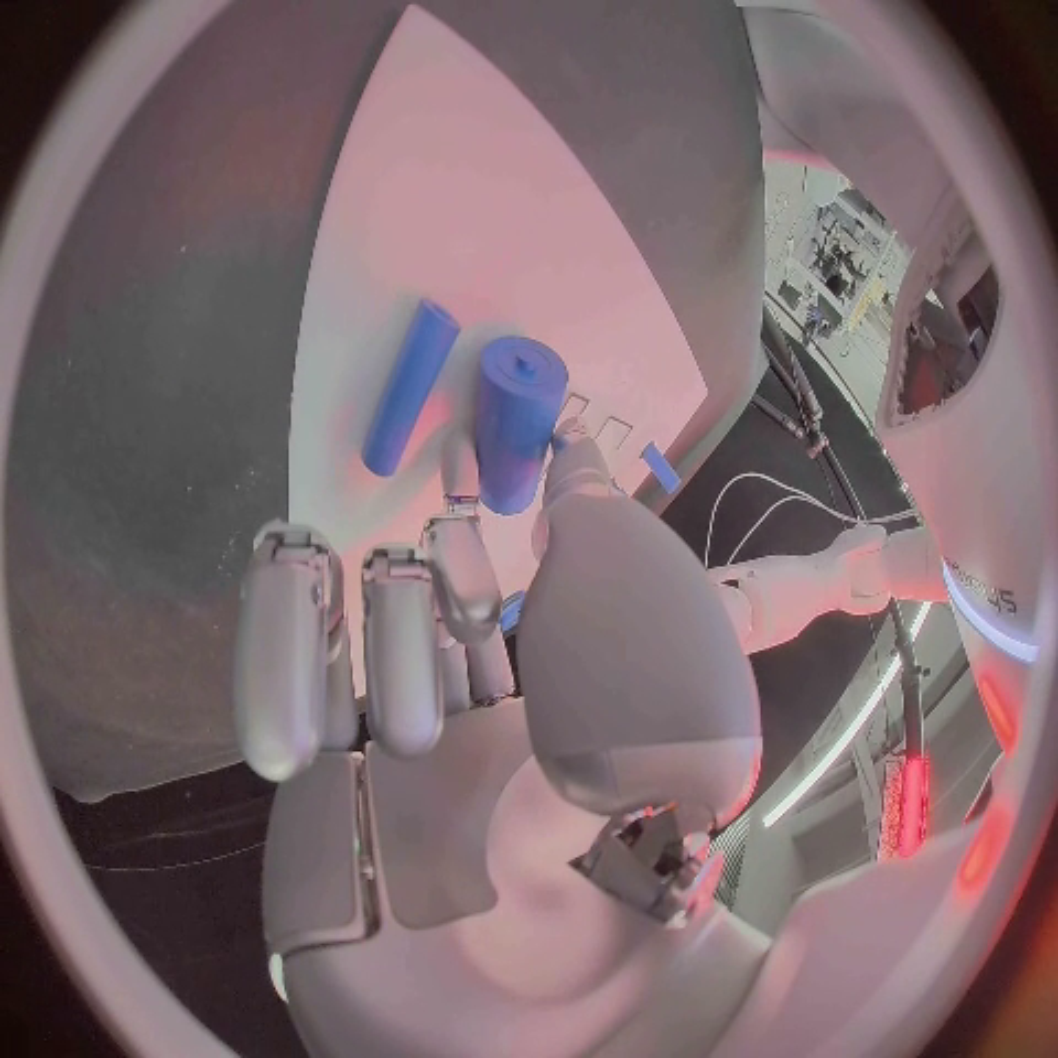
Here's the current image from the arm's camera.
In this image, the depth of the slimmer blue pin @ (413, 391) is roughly 8.6 cm.
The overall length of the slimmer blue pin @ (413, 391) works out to 5.0 cm.
